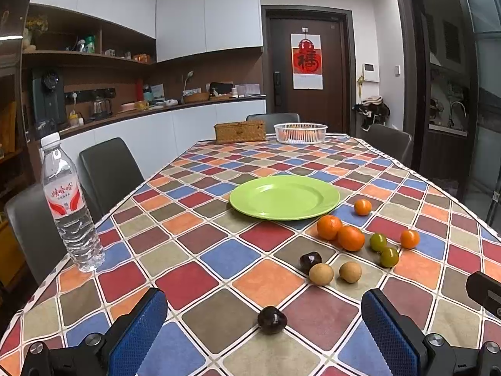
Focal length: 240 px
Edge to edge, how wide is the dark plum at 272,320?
0.028 m

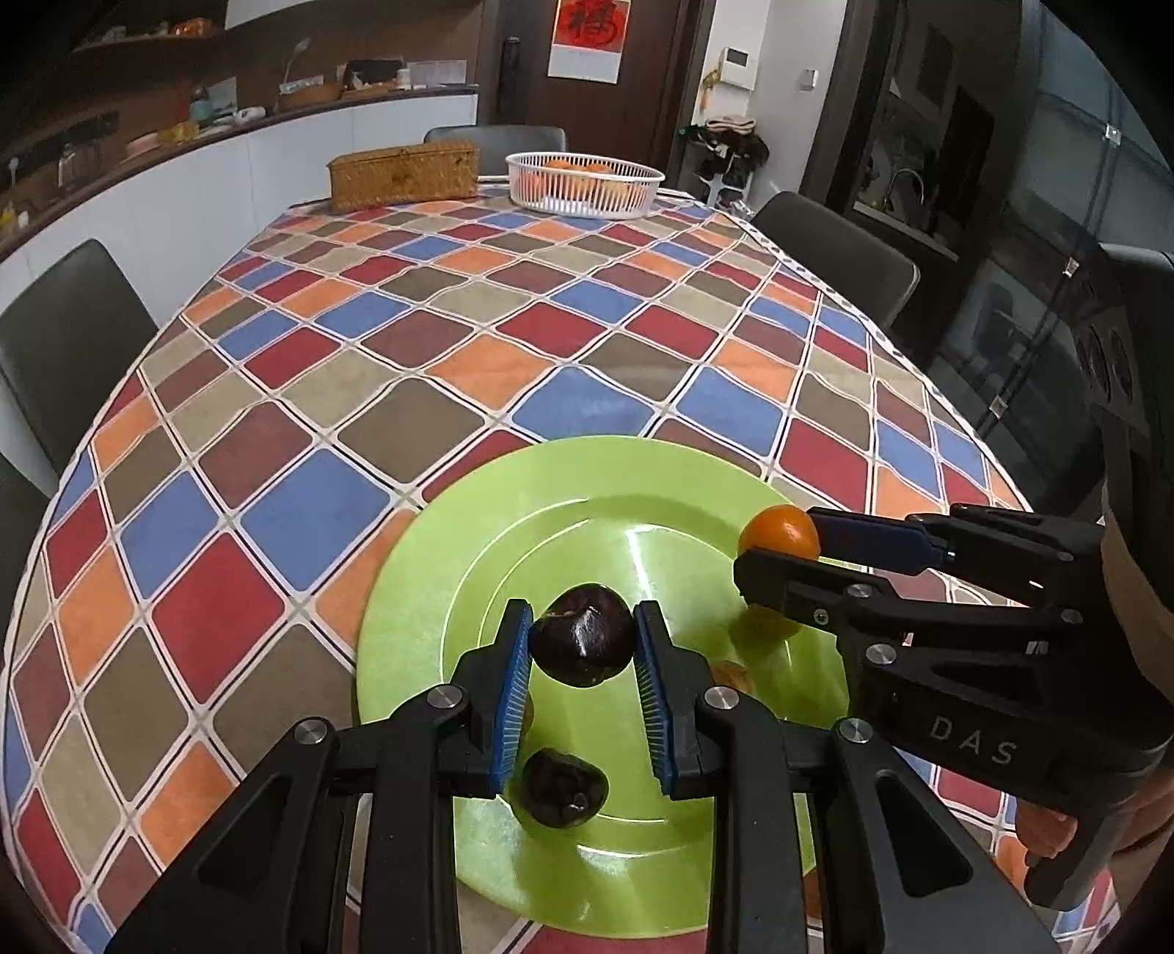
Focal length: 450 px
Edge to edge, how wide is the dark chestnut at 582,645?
0.027 m

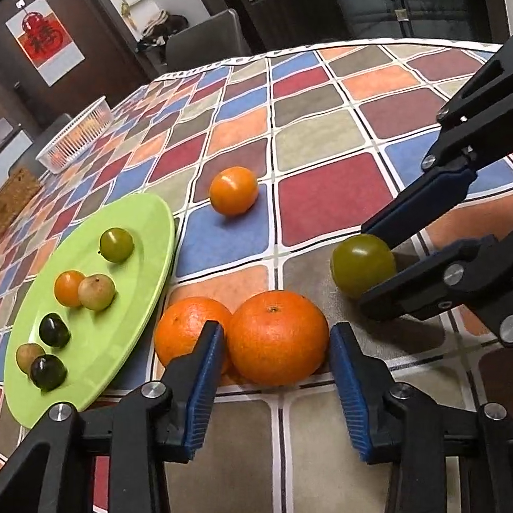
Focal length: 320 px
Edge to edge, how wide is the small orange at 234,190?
0.033 m

